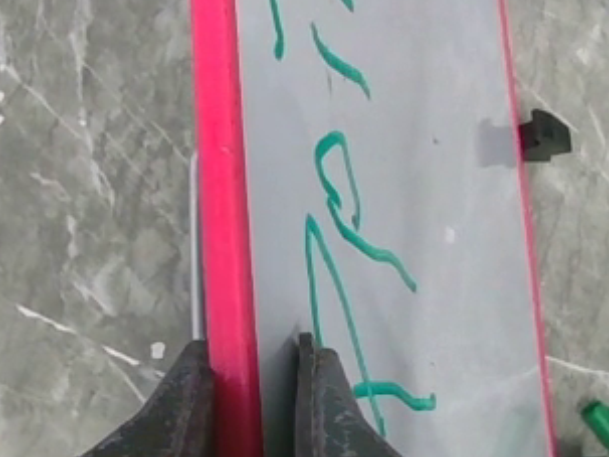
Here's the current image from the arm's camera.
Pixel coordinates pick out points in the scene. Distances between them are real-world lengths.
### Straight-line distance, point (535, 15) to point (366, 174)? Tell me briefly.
About 28.5 cm, straight-line.

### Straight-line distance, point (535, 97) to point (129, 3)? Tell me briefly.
About 19.7 cm, straight-line.

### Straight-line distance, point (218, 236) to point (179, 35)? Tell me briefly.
About 28.4 cm, straight-line.

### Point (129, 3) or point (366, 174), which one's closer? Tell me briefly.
Looks like point (366, 174).

